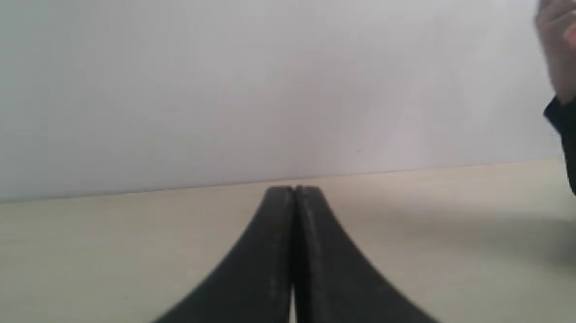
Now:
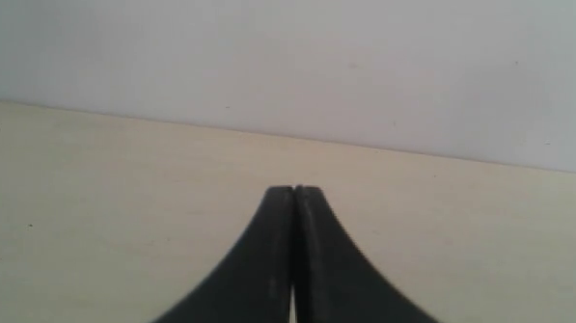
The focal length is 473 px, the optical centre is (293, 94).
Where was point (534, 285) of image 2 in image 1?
hidden
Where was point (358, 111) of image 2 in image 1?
[185, 153]
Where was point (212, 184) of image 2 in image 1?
[22, 269]
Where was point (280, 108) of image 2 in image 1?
[99, 166]
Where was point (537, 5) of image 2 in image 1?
[328, 33]
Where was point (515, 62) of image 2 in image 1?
[320, 85]
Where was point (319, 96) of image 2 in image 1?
[142, 146]
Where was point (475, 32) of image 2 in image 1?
[281, 63]
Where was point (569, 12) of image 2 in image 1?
[355, 36]
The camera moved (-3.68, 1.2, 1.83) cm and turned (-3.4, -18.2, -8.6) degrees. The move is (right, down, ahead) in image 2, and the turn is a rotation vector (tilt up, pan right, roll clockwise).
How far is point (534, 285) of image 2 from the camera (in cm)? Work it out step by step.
Match in image 1: hidden, so can't triangulate
Depth by eye ≈ 47.8 cm
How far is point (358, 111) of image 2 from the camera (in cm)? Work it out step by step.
Match in image 1: (185, 153)
Lens distortion: small
Without the rotation = (185, 153) rotated by (3.4, 18.2, 8.6) degrees = (332, 118)
Disparity in x = 332 - 358 = -26 px
Pixels from centre = 332 - 293 = 39 px
Depth = (focal length · move right - pixels from centre · move ahead) / disparity = (473 · (-3.68) - 39 · 1.83) / (-26) = (-1740.64 - 71.37) / (-26) = -1812.01 / (-26) = 69.7 cm
